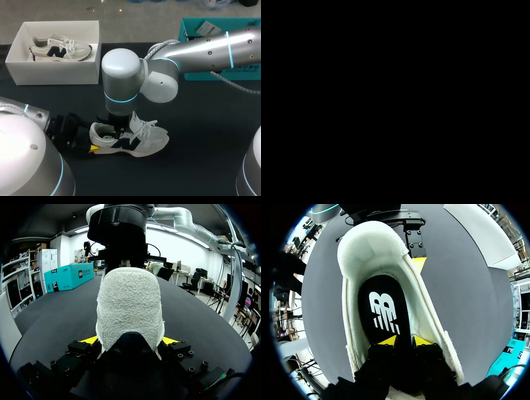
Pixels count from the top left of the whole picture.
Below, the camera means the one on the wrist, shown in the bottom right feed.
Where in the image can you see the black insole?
(382, 310)

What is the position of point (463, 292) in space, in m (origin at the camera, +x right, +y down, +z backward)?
(0.124, -0.025, -0.152)

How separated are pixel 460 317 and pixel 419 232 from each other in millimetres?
166

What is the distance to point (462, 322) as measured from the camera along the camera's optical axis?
149mm

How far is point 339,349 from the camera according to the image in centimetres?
13.6

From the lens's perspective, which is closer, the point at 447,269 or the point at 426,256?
the point at 426,256

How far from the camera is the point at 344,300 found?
0.06 metres

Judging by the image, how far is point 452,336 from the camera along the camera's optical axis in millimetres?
147

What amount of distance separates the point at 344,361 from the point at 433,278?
275 mm

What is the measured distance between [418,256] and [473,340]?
220mm

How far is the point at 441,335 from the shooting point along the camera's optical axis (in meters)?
0.08

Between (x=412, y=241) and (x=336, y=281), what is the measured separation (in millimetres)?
178

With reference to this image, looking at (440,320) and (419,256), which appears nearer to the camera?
(419,256)

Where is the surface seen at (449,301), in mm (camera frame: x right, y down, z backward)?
(84, -6, -149)

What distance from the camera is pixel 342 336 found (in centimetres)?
13.9

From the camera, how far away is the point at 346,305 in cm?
6.2

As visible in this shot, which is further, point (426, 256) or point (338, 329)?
point (338, 329)

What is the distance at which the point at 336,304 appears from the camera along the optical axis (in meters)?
0.14
